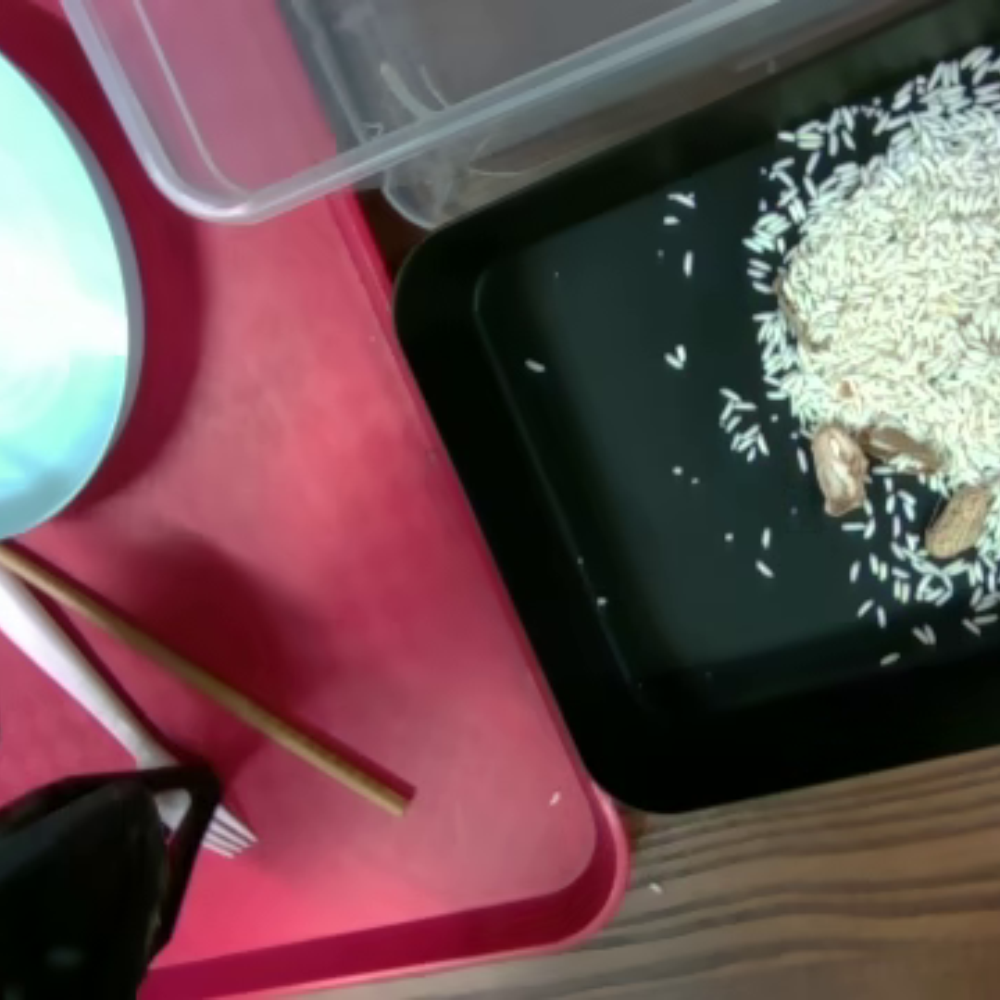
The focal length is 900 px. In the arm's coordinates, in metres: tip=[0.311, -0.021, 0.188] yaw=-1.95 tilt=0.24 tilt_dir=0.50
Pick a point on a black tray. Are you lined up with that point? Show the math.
Black tray: at (729, 693)
Spot straight below the gripper: (714, 444)
Offset right in the image ≈ 0.008 m
Offset up in the image ≈ -0.085 m
Image right, in the arm's axes = (cos(yaw), sin(yaw)) = (cos(-1.95), sin(-1.95)) = (-0.370, -0.929)
Image up, in the arm's axes = (-sin(yaw), cos(yaw)) = (0.929, -0.370)
Move = offset right · image right + offset up · image up = 0.008 · (-0.370, -0.929) + (-0.085) · (0.929, -0.370) = (-0.082, 0.024) m
Target = tip + move = (0.311, -0.021) + (-0.082, 0.024) = (0.229, 0.003) m
Length of the move = √((-0.082)² + 0.024²) = 0.085 m
Lined up (within 0.02 m)? 0.085 ≥ 0.02, so no
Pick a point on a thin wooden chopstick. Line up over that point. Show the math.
Thin wooden chopstick: at (6, 556)
Spot straight below the gripper: (714, 444)
Offset right in the image ≈ -0.269 m
Offset up in the image ≈ -0.055 m
Image right, in the arm's axes = (cos(yaw), sin(yaw)) = (cos(-1.95), sin(-1.95)) = (-0.370, -0.929)
Image up, in the arm's axes = (-sin(yaw), cos(yaw)) = (0.929, -0.370)
Move = offset right · image right + offset up · image up = -0.269 · (-0.370, -0.929) + (-0.055) · (0.929, -0.370) = (0.048, 0.270) m
Target = tip + move = (0.311, -0.021) + (0.048, 0.270) = (0.359, 0.249) m
Length of the move = √(0.048² + 0.270²) = 0.274 m
Lined up before moving (within 0.02 m)? 0.274 ≥ 0.02, so no
